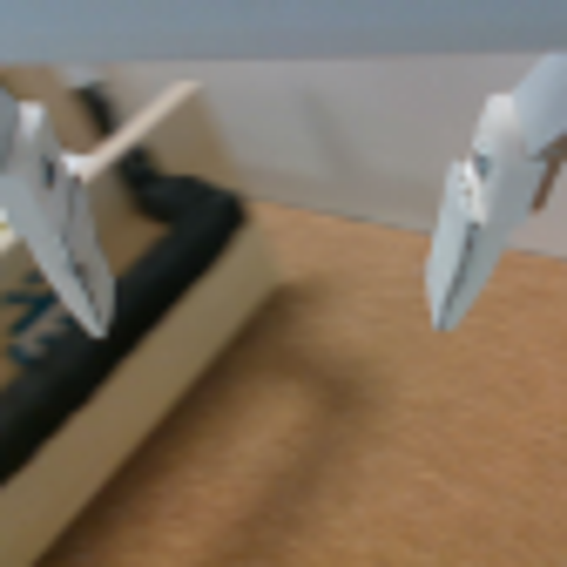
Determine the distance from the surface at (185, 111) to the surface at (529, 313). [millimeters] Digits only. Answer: 259
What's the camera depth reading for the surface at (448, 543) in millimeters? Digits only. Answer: 376
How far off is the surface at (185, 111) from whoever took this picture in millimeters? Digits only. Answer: 442
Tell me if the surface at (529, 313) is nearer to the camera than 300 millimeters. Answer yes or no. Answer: No.
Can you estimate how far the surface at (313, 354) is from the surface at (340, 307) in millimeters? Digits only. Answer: 47
